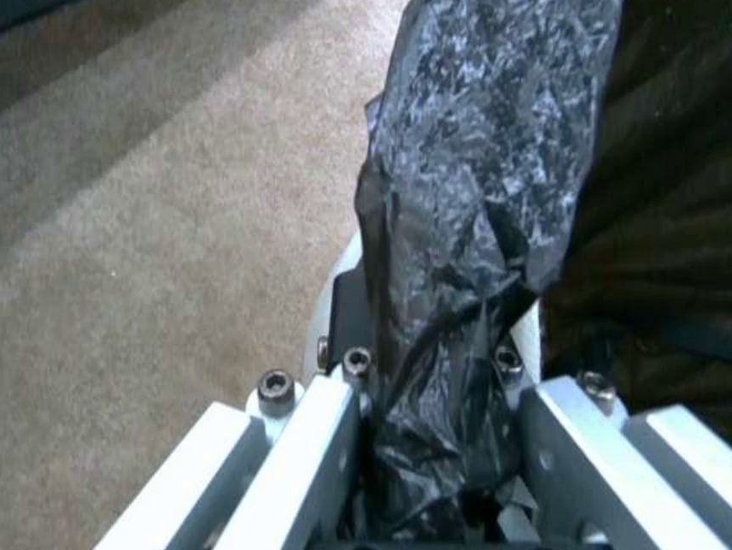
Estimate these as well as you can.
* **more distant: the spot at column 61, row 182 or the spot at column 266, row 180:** the spot at column 266, row 180
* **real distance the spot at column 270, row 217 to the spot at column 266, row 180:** 0.049 m
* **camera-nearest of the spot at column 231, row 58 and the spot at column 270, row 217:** the spot at column 270, row 217
